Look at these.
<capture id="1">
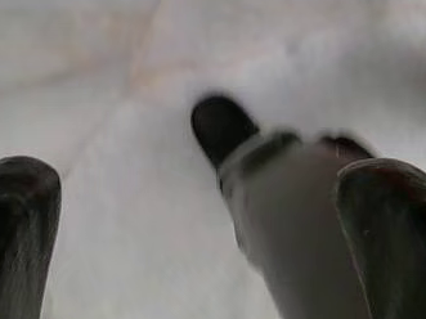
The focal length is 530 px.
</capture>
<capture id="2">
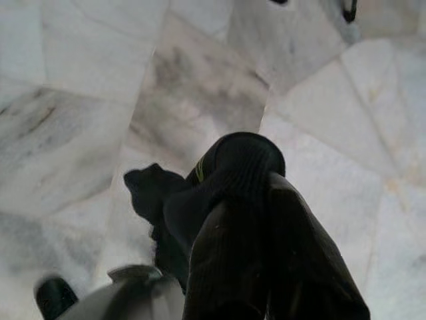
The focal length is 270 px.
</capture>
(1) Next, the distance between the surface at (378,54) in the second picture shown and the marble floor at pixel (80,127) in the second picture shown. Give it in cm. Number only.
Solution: 82.7
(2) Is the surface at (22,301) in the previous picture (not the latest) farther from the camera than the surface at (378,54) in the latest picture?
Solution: no
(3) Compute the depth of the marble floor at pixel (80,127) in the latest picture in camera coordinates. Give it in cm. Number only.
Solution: 65.4
